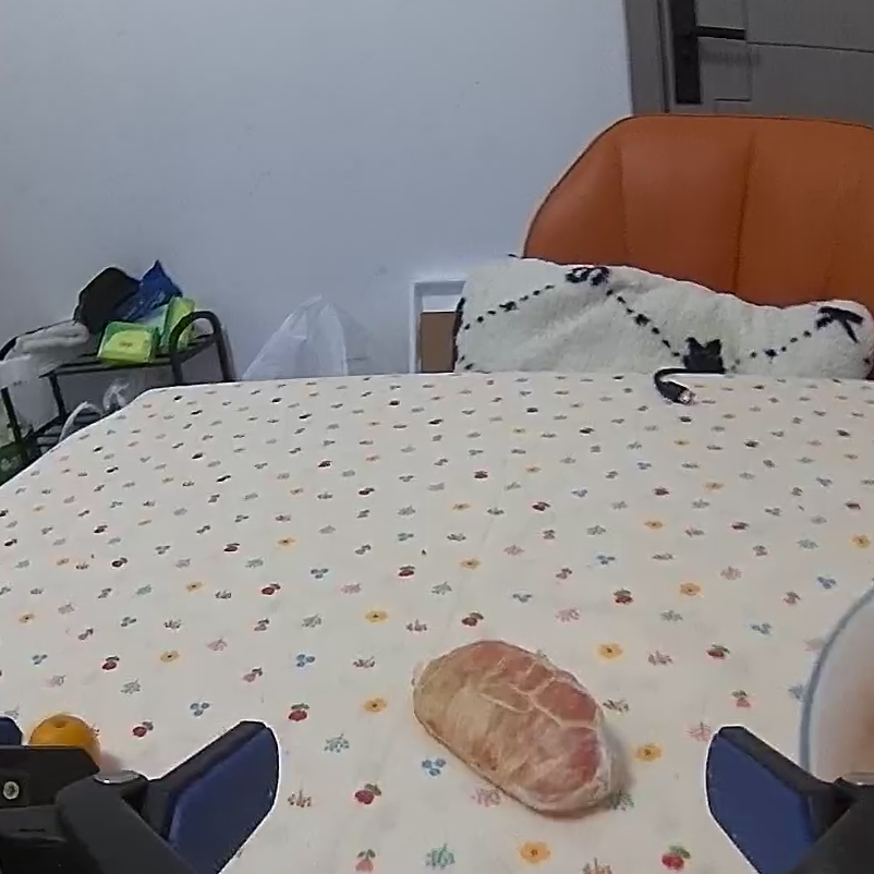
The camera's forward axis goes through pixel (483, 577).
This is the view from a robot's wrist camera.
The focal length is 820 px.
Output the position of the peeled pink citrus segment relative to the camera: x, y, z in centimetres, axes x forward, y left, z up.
22.4, -0.8, -5.7
